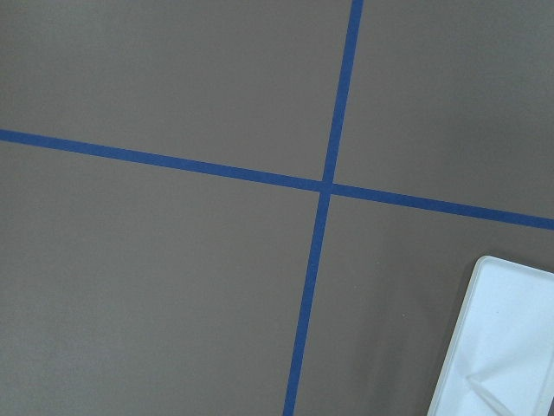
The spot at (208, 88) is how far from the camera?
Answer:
36.1 centimeters
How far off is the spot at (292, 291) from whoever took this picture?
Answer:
37.4 centimeters
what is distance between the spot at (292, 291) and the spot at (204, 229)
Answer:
9.9 centimeters
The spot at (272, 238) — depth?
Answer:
37.1 centimeters
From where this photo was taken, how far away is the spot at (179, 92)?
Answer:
36.1 centimeters
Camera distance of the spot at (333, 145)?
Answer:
36.5 centimeters
